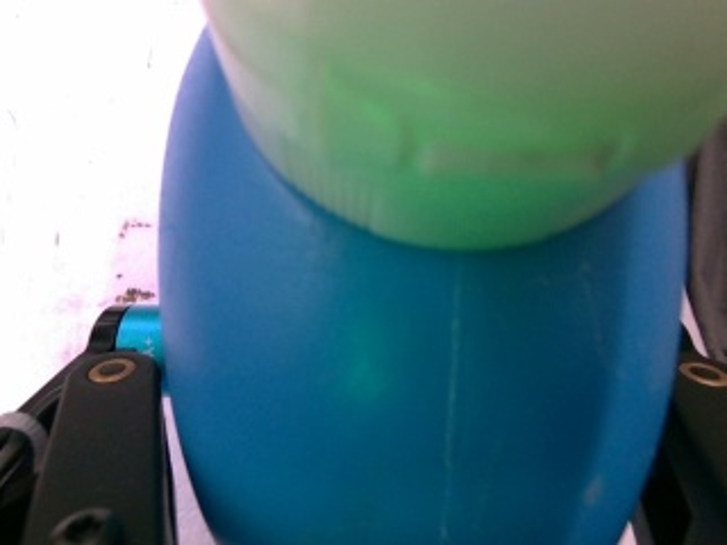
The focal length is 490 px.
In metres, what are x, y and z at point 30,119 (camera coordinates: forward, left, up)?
(0.236, 0.167, 0.077)

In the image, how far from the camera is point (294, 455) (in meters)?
0.061

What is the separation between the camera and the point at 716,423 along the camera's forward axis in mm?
66

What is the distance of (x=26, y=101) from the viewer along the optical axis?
239mm

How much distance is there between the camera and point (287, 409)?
0.061 metres

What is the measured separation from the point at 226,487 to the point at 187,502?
14.3 centimetres

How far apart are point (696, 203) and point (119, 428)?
0.301 m

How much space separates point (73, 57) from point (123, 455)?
26.5 cm

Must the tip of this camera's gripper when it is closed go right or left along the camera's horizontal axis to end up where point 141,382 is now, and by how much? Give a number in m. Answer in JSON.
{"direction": "left", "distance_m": 0.037}

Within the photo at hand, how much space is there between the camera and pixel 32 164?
22.7cm

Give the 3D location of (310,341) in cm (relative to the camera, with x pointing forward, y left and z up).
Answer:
(6.1, 0.7, -0.9)

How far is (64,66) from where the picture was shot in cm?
24.7

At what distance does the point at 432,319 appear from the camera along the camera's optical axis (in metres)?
0.061

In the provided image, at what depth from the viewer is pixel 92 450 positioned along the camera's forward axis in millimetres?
58

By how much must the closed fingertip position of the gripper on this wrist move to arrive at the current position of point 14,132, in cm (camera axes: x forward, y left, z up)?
(11.9, 17.6, 7.7)

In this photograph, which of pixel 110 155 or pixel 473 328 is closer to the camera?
pixel 473 328

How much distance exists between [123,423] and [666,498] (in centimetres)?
7.3

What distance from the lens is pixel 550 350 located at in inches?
2.42

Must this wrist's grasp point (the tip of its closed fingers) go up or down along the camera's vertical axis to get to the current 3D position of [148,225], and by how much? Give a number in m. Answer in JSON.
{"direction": "up", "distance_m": 0.029}

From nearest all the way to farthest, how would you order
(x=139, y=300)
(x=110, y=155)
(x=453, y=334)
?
(x=453, y=334) → (x=139, y=300) → (x=110, y=155)

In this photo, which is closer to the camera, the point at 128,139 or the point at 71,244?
the point at 71,244

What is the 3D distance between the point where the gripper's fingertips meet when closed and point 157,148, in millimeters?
172

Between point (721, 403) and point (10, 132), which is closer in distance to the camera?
point (721, 403)

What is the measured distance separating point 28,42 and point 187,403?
278 mm

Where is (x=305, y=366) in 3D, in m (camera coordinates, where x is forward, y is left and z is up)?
(0.061, 0.007, -0.012)

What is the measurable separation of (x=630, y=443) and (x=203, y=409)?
0.055 m

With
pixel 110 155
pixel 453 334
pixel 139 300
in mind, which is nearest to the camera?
pixel 453 334
